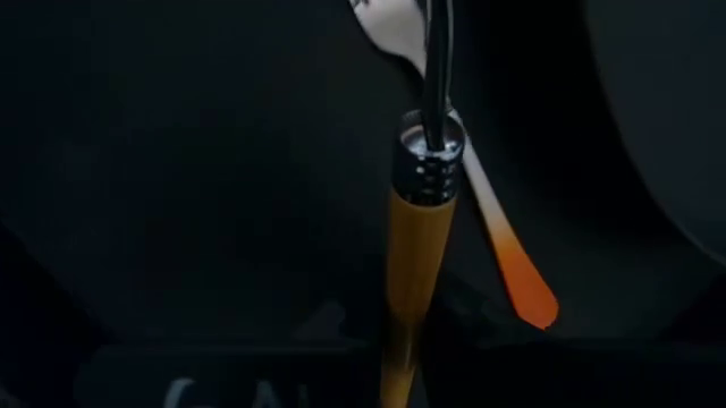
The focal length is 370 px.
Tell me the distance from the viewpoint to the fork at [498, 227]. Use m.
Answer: 0.15
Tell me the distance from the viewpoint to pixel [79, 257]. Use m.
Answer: 0.12
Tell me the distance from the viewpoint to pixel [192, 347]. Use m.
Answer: 0.03
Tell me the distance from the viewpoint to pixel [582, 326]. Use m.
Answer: 0.17
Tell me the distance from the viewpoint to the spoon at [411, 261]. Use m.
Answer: 0.07
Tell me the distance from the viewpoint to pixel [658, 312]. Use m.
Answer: 0.18
